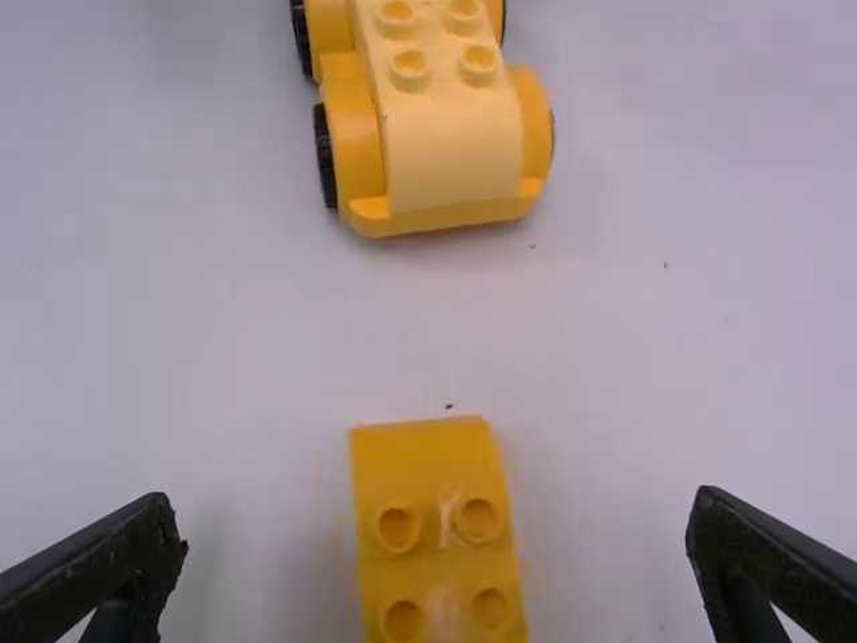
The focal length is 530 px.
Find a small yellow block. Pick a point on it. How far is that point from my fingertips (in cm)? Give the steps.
Where the fingertips would meet: at (433, 520), depth ≈ 9.5 cm
Small yellow block: at (435, 469), depth ≈ 10.4 cm
Forward = object depth - fingertip depth = 10.4 - 9.5 = 0.9 cm
Right of the fingertips ≈ 0.0 cm
Down from the fingertips ≈ -0.7 cm
Total distance = sqrt(forward^2 + right^2 + down^2) = sqrt(0.9^2 + 0.0^2 + (-0.7)^2) = 1.1 cm
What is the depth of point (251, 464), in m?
0.123
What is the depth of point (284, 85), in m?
0.164
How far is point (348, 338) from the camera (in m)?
0.137
